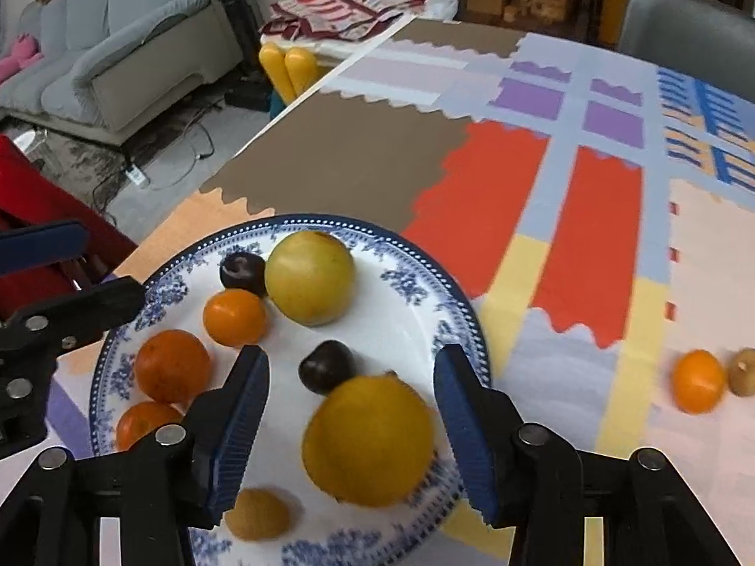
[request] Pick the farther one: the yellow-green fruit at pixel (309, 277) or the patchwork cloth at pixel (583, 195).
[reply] The patchwork cloth
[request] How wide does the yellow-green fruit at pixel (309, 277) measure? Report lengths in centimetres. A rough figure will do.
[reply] 5 cm
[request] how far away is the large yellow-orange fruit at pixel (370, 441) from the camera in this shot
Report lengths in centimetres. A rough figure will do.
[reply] 14 cm
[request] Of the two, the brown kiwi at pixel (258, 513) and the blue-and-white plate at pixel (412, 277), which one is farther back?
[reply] The blue-and-white plate
